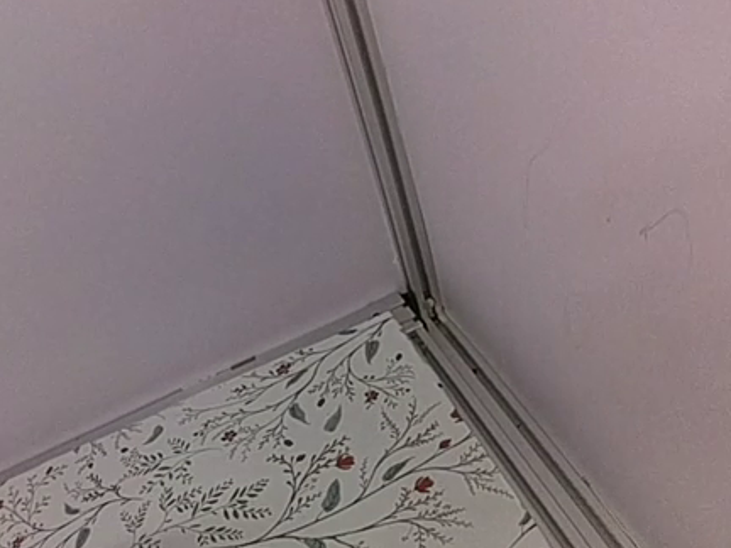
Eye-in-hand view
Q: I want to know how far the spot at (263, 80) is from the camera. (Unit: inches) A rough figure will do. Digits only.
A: 20
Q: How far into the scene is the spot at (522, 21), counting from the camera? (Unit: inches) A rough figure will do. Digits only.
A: 11
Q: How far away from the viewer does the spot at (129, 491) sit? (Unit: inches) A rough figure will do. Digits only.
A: 20
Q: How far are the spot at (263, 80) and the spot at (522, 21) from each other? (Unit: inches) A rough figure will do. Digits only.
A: 12
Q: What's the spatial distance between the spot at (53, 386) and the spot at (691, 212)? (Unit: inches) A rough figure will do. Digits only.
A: 24
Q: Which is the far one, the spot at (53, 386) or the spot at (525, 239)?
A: spot at (53, 386)
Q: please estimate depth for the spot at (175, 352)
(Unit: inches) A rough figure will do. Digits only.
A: 23
